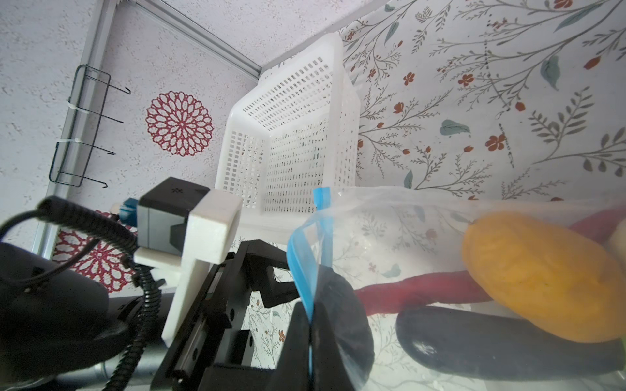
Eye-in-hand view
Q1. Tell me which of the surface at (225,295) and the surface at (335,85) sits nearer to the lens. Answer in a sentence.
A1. In the comparison between the surface at (225,295) and the surface at (335,85), the closer to the camera is the surface at (225,295).

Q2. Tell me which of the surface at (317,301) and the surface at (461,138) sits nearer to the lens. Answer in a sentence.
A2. In the comparison between the surface at (317,301) and the surface at (461,138), the closer to the camera is the surface at (317,301).

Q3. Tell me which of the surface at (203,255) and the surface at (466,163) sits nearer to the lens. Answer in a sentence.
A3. In the comparison between the surface at (203,255) and the surface at (466,163), the closer to the camera is the surface at (203,255).

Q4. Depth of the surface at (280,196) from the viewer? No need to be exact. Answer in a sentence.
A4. Measured from the camera, the surface at (280,196) is 19in away.

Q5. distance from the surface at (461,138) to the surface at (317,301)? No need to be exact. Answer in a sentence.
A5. As the crow flies, the surface at (461,138) to the surface at (317,301) is 10in.

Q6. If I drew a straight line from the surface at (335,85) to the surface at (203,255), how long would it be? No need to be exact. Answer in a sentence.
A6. In the real scene, the surface at (335,85) and the surface at (203,255) are separated by 9in, point to point.

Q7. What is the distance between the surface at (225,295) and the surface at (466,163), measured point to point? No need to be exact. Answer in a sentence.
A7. The straight-line distance between the surface at (225,295) and the surface at (466,163) is 10in.

